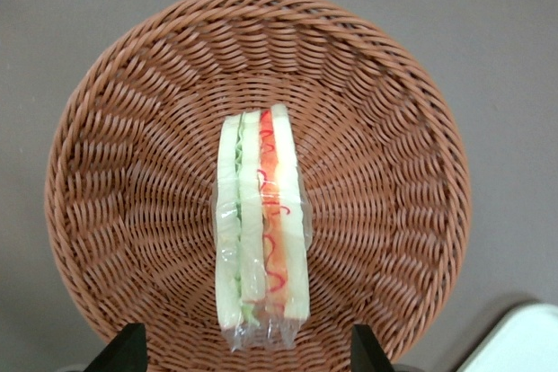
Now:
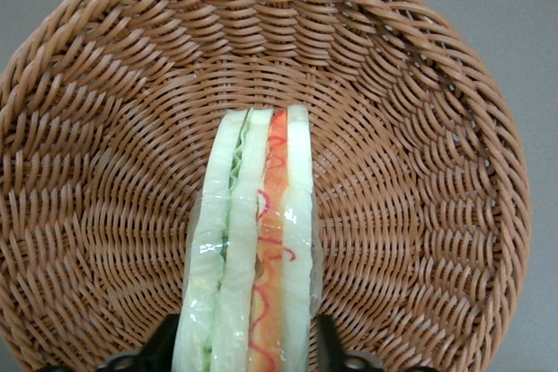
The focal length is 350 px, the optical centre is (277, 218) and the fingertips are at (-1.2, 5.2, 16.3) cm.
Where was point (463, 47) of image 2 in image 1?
[391, 43]
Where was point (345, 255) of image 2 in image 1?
[335, 216]
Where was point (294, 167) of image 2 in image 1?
[281, 150]
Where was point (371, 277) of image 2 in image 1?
[359, 230]
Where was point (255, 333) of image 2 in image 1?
[268, 263]
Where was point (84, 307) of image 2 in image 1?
[137, 288]
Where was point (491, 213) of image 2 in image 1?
[437, 162]
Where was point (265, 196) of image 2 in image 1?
[263, 173]
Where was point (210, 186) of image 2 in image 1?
[222, 172]
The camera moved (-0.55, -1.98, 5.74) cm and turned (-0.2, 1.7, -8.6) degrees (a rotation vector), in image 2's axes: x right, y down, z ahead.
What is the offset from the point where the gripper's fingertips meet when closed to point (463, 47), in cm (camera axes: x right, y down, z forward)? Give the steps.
In image 1: (391, 43)
Lens distortion: small
With the camera's turn undone = (391, 43) rotated by (0.2, -1.7, 8.6) degrees = (404, 61)
Disparity in x = 404 − 463 = -59 px
Pixels from centre = 404 − 277 = 127 px
Depth = (focal length × move right − pixels from centre × move ahead) / disparity = (350 × (-0.55) − 127 × 5.74) / (-59) = (-192.5 − 728.98) / (-59) = -921.48 / (-59) = 15.6 cm
Right of the camera = (x − centre x) × depth / focal length = (463 − 277) × 15.6 / 350 = 8.3 cm
Down from the camera = (y − centre y) × depth / focal length = (47 − 218) × 15.6 / 350 = -7.6 cm
Offset = (right, down, depth) − fingertips = (8.3, -7.6, 15.6) − (-1.2, 5.2, 16.3) = (9.5, -12.8, -0.7) cm
Between the fingers? no
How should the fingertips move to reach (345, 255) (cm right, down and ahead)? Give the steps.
In image 1: (335, 216)
Lens distortion: small
With the camera's turn undone = (335, 216) rotated by (0.2, -1.7, 8.6) degrees = (324, 223)
Disparity in y = 223 − 255 = -32 px
Pixels from centre = 223 − 218 = 5 px
Depth = (focal length × move down − pixels from centre × move ahead) / disparity = (350 × (-1.98) − 5 × 5.74) / (-32) = (-693 − 28.7) / (-32) = -721.7 / (-32) = 22.6 cm
Right of the camera = (x − centre x) × depth / focal length = (345 − 277) × 22.6 / 350 = 4.4 cm
Down from the camera = (y − centre y) × depth / focal length = (255 − 218) × 22.6 / 350 = 2.4 cm
Offset = (right, down, depth) − fingertips = (4.4, 2.4, 22.6) − (-1.2, 5.2, 16.3) = (5.6, -2.8, 6.3) cm
Between the fingers? no
